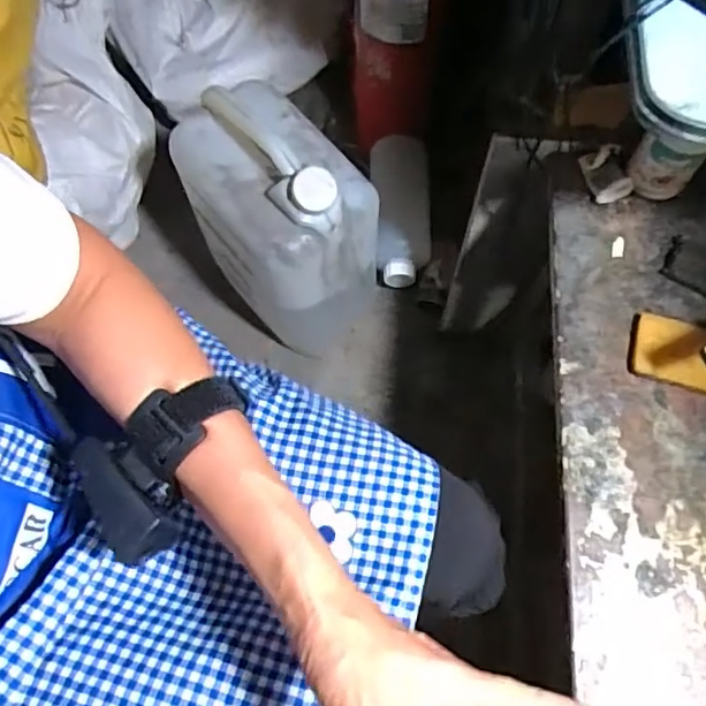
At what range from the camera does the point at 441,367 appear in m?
0.878

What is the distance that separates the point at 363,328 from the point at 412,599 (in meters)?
0.574

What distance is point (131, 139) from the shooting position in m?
0.863

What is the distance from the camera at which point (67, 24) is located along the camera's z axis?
2.853 feet

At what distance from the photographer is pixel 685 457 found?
1.556 feet

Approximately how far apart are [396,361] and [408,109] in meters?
0.339

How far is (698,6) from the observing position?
361 millimetres

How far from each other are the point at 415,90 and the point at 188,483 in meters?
0.670

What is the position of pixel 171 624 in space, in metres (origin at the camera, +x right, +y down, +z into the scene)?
(-0.108, 0.162, 0.389)

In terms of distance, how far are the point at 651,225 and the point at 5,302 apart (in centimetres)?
47.9

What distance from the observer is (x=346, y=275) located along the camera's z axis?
2.415 ft

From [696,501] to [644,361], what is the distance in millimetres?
108

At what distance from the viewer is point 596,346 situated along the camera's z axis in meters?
0.505

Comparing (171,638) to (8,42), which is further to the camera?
(8,42)

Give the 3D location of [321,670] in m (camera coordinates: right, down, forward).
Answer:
(-0.013, 0.134, 0.275)

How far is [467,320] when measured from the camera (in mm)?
846

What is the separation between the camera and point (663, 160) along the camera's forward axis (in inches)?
19.63

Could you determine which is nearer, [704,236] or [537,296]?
[704,236]

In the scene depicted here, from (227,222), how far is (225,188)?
38 mm

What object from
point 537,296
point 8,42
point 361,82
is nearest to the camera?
point 8,42

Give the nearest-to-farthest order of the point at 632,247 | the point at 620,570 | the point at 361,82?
the point at 620,570, the point at 632,247, the point at 361,82

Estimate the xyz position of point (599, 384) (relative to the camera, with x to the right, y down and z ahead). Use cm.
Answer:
(18.9, 2.4, 49.6)

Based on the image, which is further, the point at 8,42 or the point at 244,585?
the point at 8,42
